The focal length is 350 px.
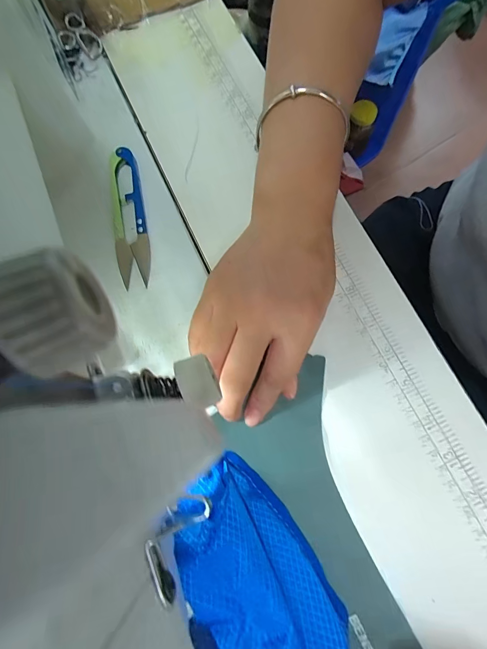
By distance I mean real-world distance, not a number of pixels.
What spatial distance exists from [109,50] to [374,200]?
38.19 inches

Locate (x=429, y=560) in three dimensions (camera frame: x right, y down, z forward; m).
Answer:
(0.115, 0.146, 0.214)

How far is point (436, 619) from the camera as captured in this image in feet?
0.673

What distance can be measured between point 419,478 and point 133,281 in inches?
9.60

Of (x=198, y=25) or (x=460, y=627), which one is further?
(x=198, y=25)

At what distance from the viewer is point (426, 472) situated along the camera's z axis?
225 mm

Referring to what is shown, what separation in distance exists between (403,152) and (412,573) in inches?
46.42

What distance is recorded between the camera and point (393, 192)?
1112 mm

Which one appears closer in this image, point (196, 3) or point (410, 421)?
point (410, 421)

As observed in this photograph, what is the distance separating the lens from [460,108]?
1041mm

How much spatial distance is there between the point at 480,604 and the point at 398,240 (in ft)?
1.143

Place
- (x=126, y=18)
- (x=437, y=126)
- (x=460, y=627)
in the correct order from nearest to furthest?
(x=460, y=627)
(x=126, y=18)
(x=437, y=126)

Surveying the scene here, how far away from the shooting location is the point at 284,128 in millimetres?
225

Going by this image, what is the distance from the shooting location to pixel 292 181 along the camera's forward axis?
8.87 inches

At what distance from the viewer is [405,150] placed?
107.8 cm

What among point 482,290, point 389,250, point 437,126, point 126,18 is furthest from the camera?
point 437,126

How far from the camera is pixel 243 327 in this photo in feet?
0.635

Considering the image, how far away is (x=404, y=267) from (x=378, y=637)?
1.134ft

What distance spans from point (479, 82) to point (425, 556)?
1.297 m

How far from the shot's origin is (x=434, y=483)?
0.730ft

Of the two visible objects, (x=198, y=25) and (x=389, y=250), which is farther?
(x=389, y=250)

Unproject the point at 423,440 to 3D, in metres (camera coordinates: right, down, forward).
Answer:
(0.120, 0.077, 0.229)

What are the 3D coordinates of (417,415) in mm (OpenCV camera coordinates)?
(118, 62, 233)
